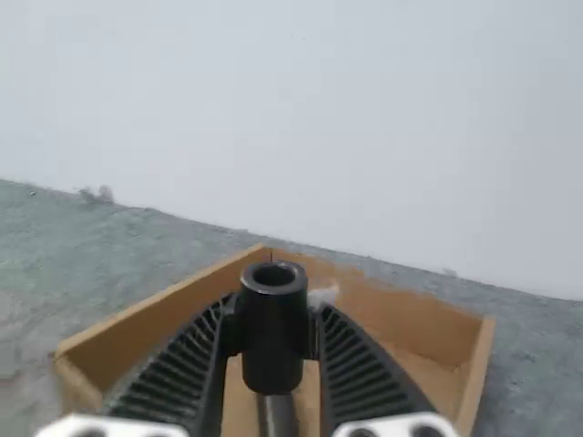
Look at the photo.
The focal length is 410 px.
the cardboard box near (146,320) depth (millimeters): 211
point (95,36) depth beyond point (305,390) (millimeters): 181
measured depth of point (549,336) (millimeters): 285
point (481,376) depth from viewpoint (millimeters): 179
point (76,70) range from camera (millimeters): 421
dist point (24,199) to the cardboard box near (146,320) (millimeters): 343
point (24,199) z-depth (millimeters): 456
